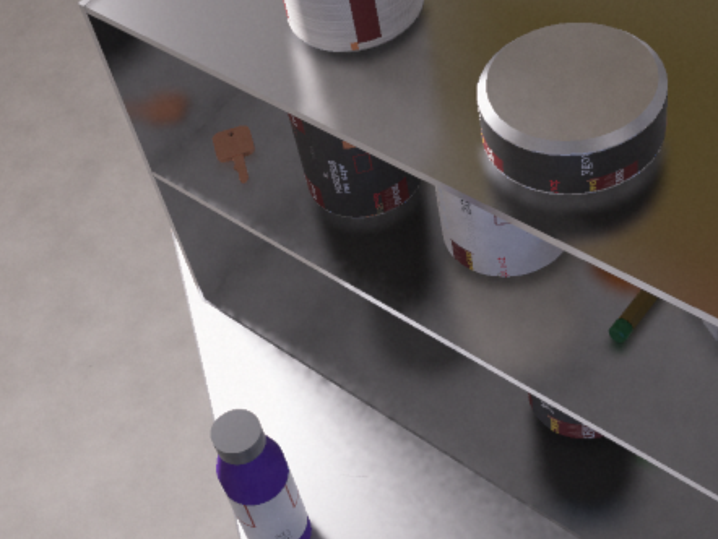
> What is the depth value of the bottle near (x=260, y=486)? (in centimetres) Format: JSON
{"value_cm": 74.9}
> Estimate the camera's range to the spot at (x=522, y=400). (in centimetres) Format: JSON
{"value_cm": 86.0}
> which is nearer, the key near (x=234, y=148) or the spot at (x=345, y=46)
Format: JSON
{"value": "spot at (x=345, y=46)"}
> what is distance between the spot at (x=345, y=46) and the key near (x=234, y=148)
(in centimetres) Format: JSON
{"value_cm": 19.4}
